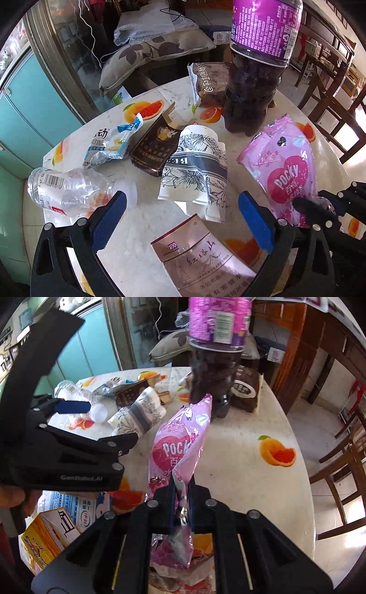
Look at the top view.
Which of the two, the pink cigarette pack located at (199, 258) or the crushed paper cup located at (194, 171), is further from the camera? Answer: The crushed paper cup.
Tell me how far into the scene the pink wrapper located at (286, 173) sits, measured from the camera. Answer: Approximately 0.104 m.
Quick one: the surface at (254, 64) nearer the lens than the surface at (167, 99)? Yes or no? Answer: Yes.
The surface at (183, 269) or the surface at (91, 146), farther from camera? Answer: The surface at (91, 146).
